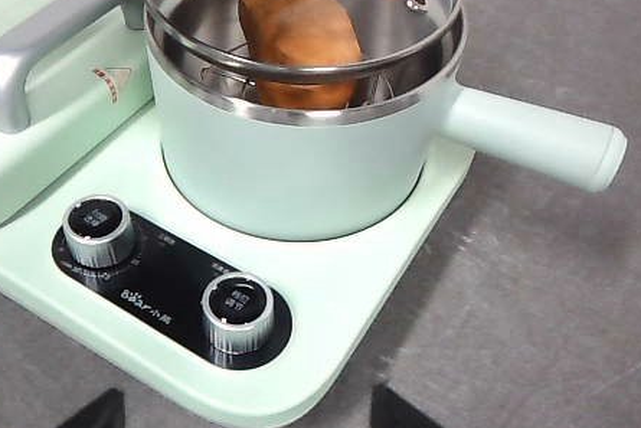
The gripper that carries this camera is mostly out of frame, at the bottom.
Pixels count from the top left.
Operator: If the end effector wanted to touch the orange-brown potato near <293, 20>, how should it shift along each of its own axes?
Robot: right 23 millimeters, up 63 millimeters, forward 237 millimeters
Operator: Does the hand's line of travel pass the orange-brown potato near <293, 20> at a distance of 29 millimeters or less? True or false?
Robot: false
